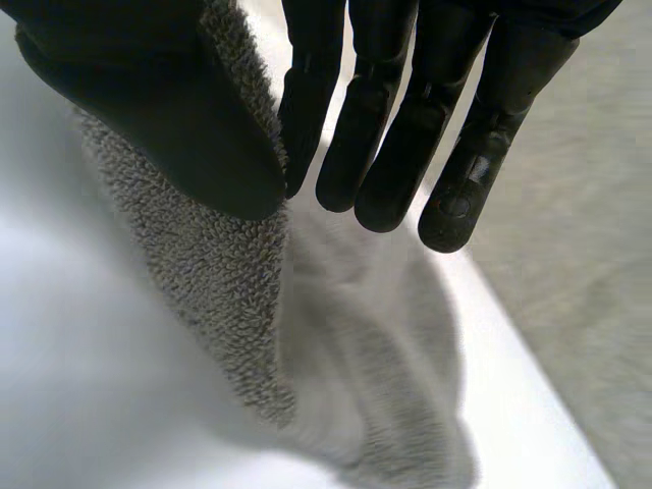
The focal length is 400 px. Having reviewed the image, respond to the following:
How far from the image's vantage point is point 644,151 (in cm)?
49.3

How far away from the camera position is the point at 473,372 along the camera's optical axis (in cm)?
36.9

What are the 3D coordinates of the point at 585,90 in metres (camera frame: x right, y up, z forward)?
(0.366, 0.211, 0.554)

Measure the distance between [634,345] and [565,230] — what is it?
158 mm

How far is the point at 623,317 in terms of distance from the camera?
471 millimetres

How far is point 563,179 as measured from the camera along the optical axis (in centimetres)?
54.9

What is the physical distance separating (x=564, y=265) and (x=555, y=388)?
0.518 feet

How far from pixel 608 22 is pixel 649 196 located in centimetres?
25.9

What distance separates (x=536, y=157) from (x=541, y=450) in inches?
15.63

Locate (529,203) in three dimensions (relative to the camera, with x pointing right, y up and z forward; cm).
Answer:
(29.7, 5.5, 57.4)

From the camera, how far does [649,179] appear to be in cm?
48.3

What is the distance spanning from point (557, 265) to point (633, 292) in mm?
87

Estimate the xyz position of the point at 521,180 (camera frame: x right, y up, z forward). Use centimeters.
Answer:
(29.2, 8.9, 58.7)

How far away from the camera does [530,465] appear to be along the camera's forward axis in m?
0.330

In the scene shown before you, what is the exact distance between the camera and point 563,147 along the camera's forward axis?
1.829 feet

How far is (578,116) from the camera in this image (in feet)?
1.813

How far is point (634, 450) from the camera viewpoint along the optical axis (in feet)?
1.445

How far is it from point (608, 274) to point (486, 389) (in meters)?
0.256
